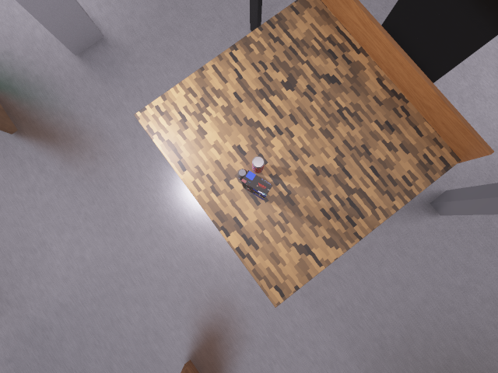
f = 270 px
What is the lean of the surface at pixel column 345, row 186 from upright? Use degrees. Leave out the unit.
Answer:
90
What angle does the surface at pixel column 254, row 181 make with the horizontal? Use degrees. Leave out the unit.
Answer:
0
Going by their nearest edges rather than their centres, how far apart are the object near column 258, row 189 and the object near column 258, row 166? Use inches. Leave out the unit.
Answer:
1.5
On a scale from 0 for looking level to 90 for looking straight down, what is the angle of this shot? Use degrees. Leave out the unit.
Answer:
83
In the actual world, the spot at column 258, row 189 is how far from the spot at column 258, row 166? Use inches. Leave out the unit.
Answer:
5.4
